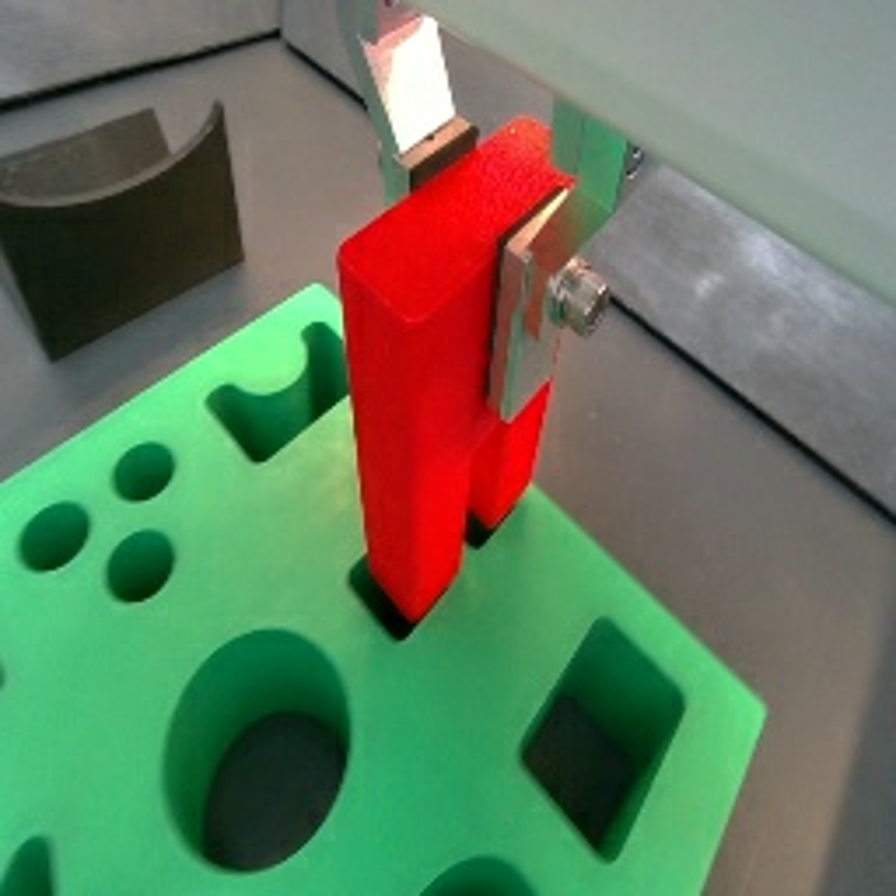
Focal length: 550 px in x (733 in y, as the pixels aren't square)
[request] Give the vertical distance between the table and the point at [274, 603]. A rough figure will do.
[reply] 5 cm.
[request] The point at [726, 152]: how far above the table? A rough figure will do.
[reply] 19 cm.
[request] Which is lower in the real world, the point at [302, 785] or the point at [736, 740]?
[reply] The point at [302, 785].
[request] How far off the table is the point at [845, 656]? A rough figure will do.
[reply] 0 cm.
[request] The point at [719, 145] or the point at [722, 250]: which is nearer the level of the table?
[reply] The point at [722, 250].
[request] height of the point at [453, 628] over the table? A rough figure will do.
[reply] 5 cm.
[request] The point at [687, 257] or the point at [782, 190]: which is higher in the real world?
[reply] The point at [782, 190].
